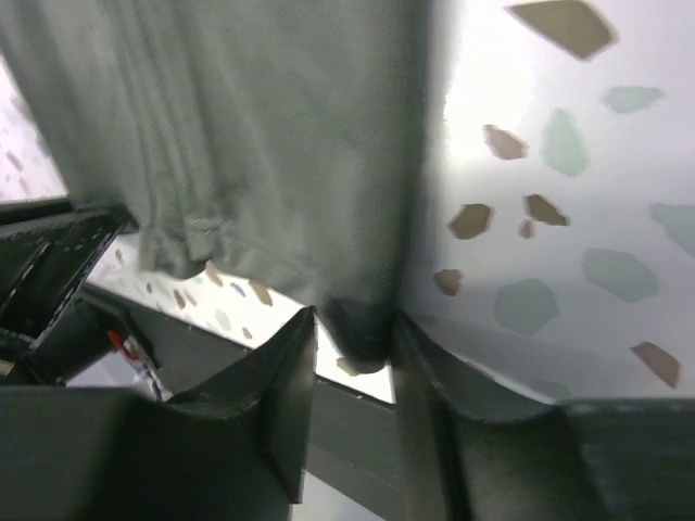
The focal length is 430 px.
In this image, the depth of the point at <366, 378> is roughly 18.8 cm.
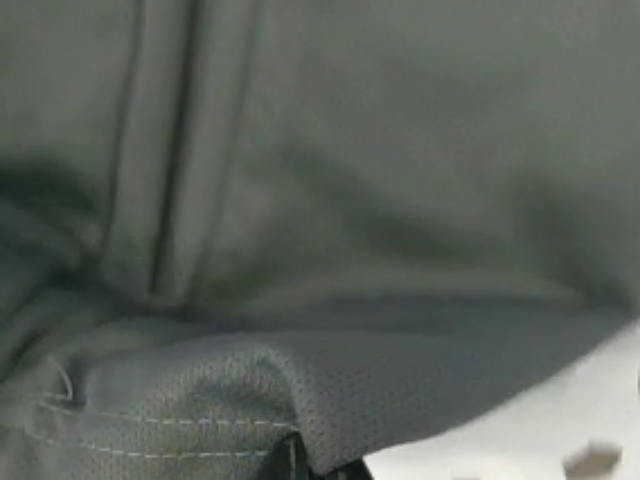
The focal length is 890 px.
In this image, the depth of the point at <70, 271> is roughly 21.5 cm.
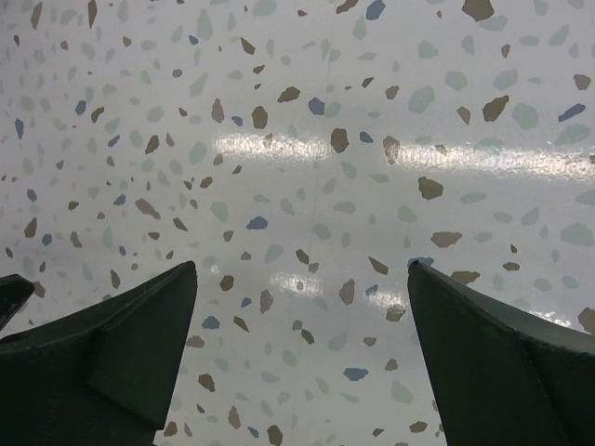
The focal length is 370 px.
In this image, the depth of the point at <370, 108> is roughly 27.6 cm.
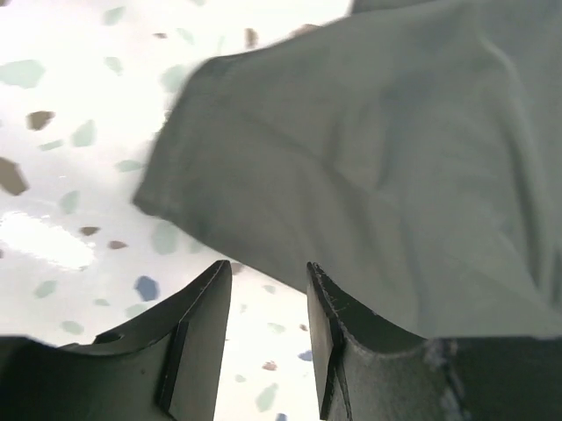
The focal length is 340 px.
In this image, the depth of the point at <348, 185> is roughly 23.9 cm.
